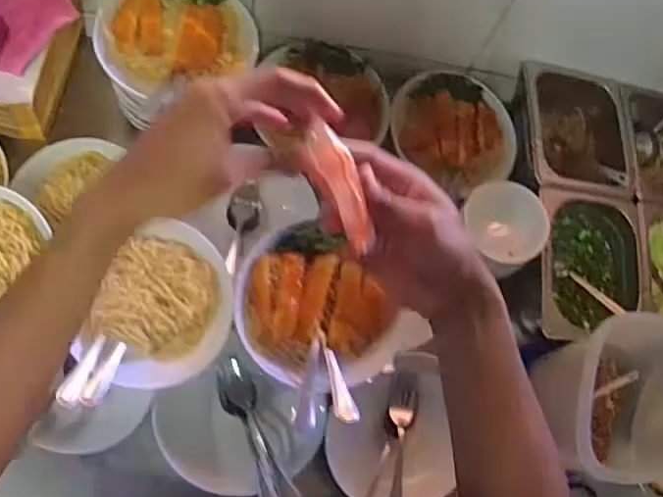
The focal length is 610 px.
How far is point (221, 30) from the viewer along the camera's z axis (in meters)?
0.60

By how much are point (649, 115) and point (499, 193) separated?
40.1 centimetres

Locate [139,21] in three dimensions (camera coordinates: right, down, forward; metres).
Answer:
(-0.194, -0.235, 0.569)

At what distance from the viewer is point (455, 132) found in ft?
2.41

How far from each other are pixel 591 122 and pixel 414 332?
16.16 inches

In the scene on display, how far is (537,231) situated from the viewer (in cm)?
65.3

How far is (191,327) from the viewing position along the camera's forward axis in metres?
0.57

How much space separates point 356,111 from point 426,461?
1.340 feet

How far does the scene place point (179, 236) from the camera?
599 millimetres

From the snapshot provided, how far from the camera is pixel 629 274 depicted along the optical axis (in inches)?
27.97

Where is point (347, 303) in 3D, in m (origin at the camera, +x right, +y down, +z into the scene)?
(0.017, 0.054, 0.596)

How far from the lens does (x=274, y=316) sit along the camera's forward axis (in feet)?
1.89

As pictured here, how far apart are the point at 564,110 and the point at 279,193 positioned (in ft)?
1.42

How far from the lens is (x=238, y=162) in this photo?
1.197ft

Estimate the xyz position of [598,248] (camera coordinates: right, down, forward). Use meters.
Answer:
(0.356, 0.015, 0.743)

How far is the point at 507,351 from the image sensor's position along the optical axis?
443 millimetres
